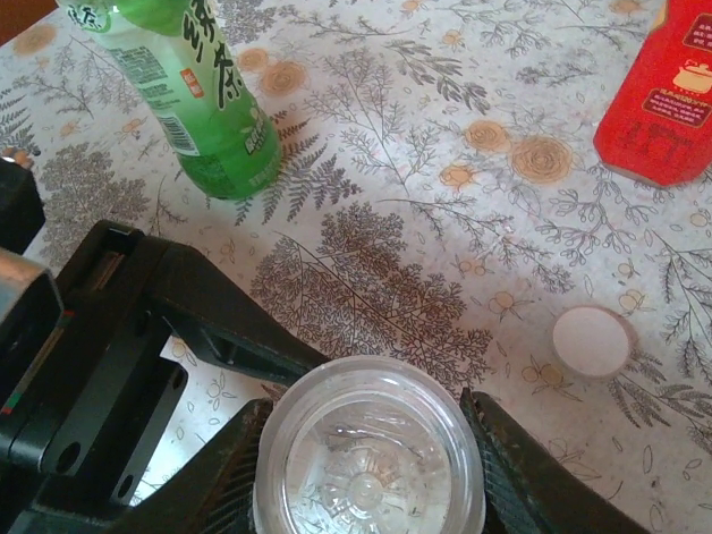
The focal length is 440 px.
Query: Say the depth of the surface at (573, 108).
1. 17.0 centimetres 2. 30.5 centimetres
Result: 2.
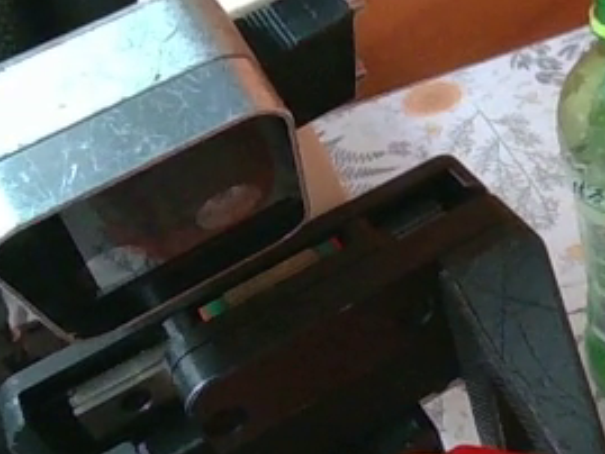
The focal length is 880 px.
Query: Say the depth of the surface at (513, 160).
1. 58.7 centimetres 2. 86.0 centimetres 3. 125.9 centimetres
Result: 1.
